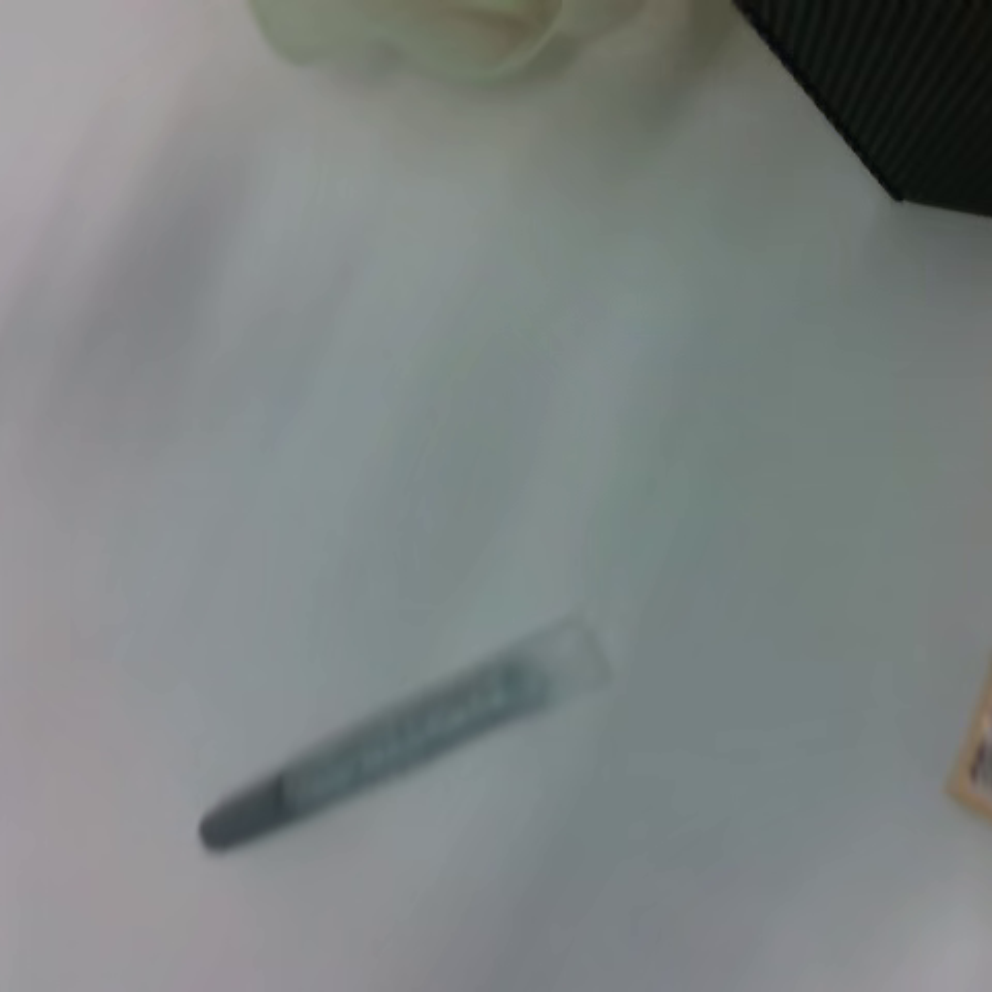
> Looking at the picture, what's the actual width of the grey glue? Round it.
2 centimetres.
